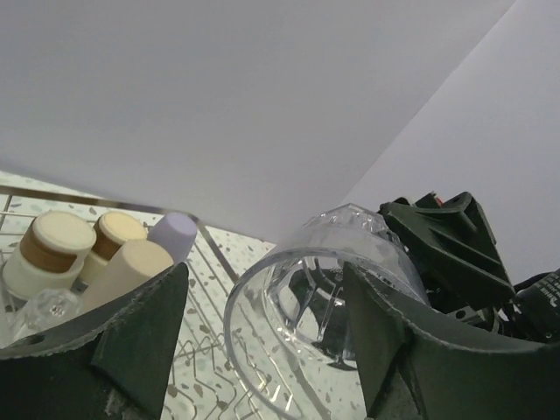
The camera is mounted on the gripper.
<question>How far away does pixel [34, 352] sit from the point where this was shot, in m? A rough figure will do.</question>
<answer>0.06 meters</answer>
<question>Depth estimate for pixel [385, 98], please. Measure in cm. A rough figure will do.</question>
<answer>84 centimeters</answer>
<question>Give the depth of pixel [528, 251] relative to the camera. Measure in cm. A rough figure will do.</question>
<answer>67 centimeters</answer>
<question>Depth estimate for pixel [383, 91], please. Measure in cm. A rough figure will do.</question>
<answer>82 centimeters</answer>
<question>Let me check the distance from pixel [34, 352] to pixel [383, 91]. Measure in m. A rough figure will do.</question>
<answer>0.87 meters</answer>
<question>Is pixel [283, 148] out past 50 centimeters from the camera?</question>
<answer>yes</answer>
